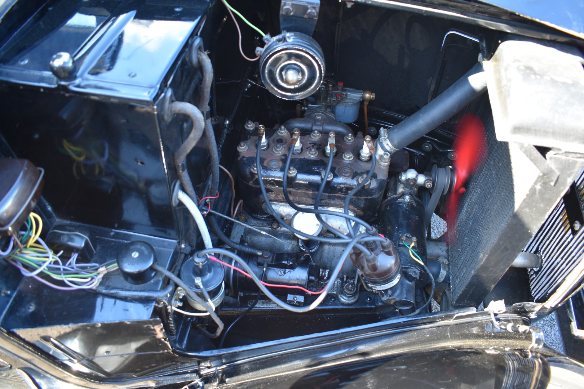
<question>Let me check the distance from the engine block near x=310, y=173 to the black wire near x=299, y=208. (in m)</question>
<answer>roughly 0.11 metres</answer>
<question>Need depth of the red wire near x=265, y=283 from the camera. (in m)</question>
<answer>roughly 1.48 metres</answer>
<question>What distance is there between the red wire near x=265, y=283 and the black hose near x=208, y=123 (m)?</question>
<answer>roughly 0.45 metres</answer>
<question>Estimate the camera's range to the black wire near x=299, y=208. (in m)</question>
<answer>roughly 1.42 metres</answer>
